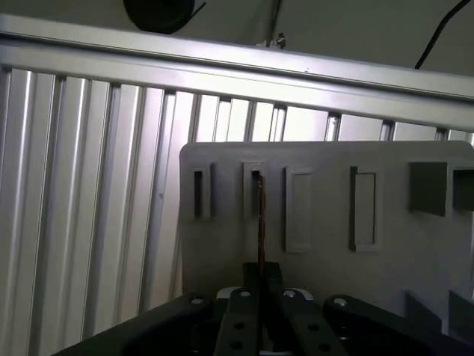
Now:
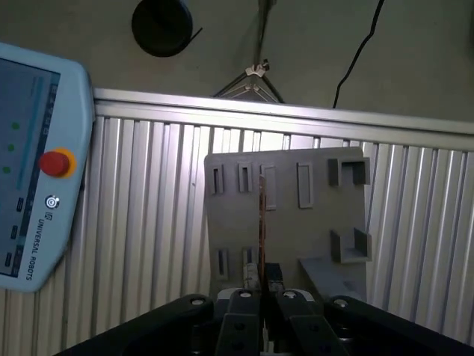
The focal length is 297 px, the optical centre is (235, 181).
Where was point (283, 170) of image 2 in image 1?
[327, 179]
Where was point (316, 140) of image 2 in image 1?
[386, 128]
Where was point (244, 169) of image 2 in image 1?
[255, 174]
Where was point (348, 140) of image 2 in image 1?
[445, 130]
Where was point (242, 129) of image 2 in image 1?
[253, 101]
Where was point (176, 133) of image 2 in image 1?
[131, 102]
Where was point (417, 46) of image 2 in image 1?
[460, 34]
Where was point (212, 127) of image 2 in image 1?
[198, 94]
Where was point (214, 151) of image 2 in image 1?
[199, 138]
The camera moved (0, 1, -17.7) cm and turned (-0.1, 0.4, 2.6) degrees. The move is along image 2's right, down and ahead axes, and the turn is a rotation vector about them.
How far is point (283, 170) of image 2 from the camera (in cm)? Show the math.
Match in image 1: (327, 179)
Lens distortion: small
Without the rotation = (327, 179) rotated by (0.1, -0.4, -2.6) degrees = (325, 174)
Parallax in x = 325 − 283 = 42 px
Pixels from centre = 325 − 235 = 90 px
Depth = (focal length × move right − pixels from centre × move ahead) ÷ parallax = (297 × 0 − 90 × (-17.7)) ÷ 42 = (0 − (-1593)) ÷ 42 = 1593 ÷ 42 = 37.9 cm
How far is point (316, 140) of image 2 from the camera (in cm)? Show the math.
Match in image 1: (386, 128)
Lens distortion: small
Without the rotation = (386, 128) rotated by (0.1, -0.4, -2.6) degrees = (381, 121)
Parallax in x = 381 − 316 = 65 px
Pixels from centre = 381 − 235 = 146 px
Depth = (focal length × move right − pixels from centre × move ahead) ÷ parallax = (297 × 0 − 146 × (-17.7)) ÷ 65 = (0 − (-2584.2)) ÷ 65 = 2584.2 ÷ 65 = 39.8 cm
